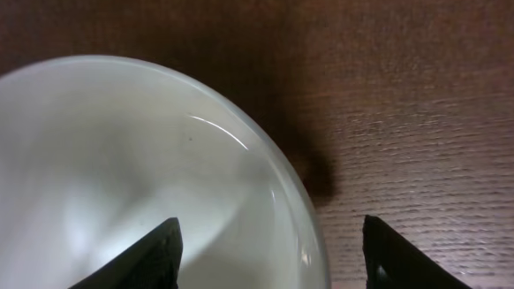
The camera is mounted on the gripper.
<question>Is the white bowl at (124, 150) left or right of the robot hand?</question>
<answer>left</answer>
<question>With 10 millimetres more along my pointing direction, would I still be short of the white bowl?</question>
<answer>Yes</answer>
<question>In the wrist camera image, does the gripper need to move up or down to point straight at the white bowl?</question>
<answer>up</answer>
